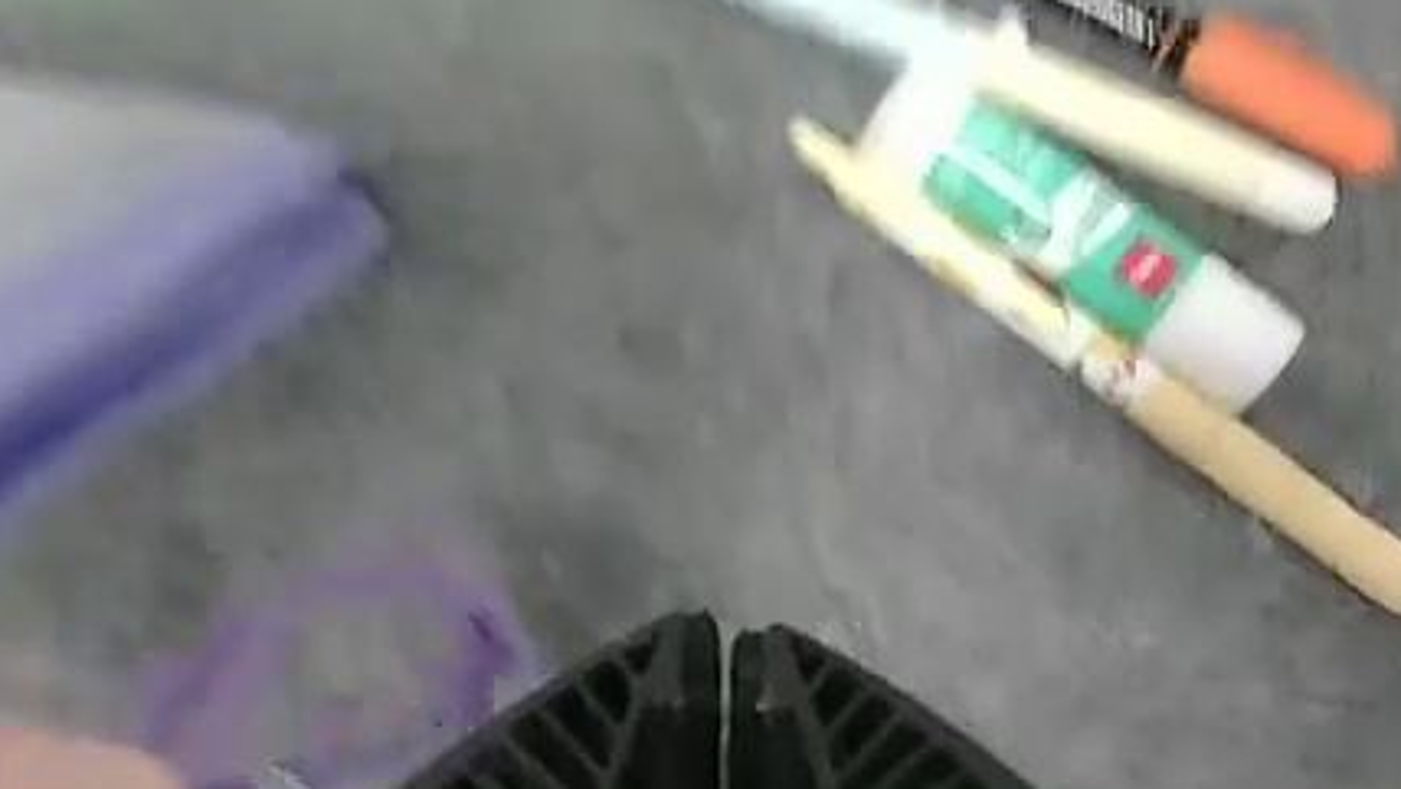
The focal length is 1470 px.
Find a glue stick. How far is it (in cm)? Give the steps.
Pixel: (1000, 175)
Opposite edges: (888, 93), (1278, 375)
Size in pixels = sqrt((1278 - 888)**2 + (375 - 93)**2) = 481 px
Physical size ~ 8.3 cm
Depth = focal length * physical size / size in pixels = 1470 * 8.3 / 481 = 25.4 cm
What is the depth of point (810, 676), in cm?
12.5
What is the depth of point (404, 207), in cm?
26.1
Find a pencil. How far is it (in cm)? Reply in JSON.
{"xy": [1189, 427], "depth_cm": 25.0}
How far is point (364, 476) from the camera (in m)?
0.25
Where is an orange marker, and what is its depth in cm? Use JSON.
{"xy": [1235, 67], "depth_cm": 26.1}
